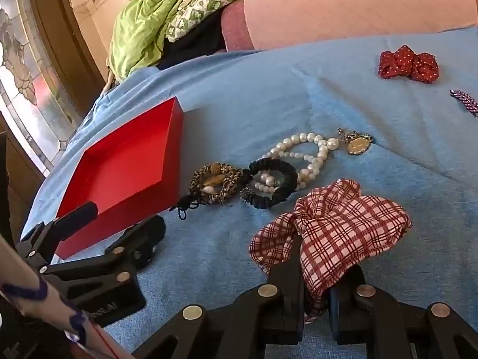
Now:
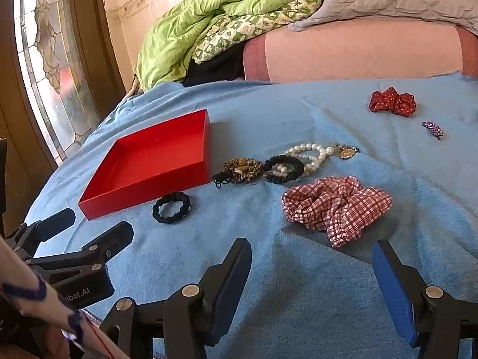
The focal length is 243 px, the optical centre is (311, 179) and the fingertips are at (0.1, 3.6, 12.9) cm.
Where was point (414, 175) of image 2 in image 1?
[460, 185]
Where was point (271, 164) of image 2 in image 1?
[251, 174]
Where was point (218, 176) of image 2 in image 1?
[183, 200]
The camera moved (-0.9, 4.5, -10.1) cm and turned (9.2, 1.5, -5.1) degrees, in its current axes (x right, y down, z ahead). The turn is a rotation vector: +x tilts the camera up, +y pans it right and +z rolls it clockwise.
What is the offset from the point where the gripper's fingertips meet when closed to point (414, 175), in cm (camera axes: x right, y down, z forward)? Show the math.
Match in image 1: (460, 185)
Lens distortion: large, but it has little effect on this depth
Corrected for the turn = (460, 185) rotated by (-9.2, -1.5, 5.1) degrees = (452, 237)
Parallax in y = 237 - 175 = 62 px
Pixels from centre = 237 - 179 = 58 px
Depth = (focal length * move down - pixels from centre * move ahead) / parallax = (243 * 4.5 - 58 * (-10.1)) / 62 = (1093.5 - (-585.8)) / 62 = 1679.3 / 62 = 27.1 cm
Right of the camera ~ 12.3 cm
Down from the camera ~ -0.4 cm
Offset = (right, down, depth) - fingertips = (12.3, -0.4, 27.1) - (0.1, 3.6, 12.9) = (12.2, -4.0, 14.2) cm
Between the fingers? no
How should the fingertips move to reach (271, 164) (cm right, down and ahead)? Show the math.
Match in image 1: (251, 174)
Lens distortion: small
Corrected for the turn = (251, 174) rotated by (-9.2, -1.5, 5.1) degrees = (243, 208)
Parallax in y = 208 - 164 = 44 px
Pixels from centre = 208 - 179 = 29 px
Depth = (focal length * move down - pixels from centre * move ahead) / parallax = (243 * 4.5 - 29 * (-10.1)) / 44 = (1093.5 - (-292.9)) / 44 = 1386.4 / 44 = 31.5 cm
Right of the camera = (x - centre x) * depth / focal length = (271 - 311) * 31.5 / 243 = -5.2 cm
Down from the camera = (y - centre y) * depth / focal length = (164 - 179) * 31.5 / 243 = -1.9 cm
Offset = (right, down, depth) - fingertips = (-5.2, -1.9, 31.5) - (0.1, 3.6, 12.9) = (-5.3, -5.5, 18.6) cm
Between the fingers? no
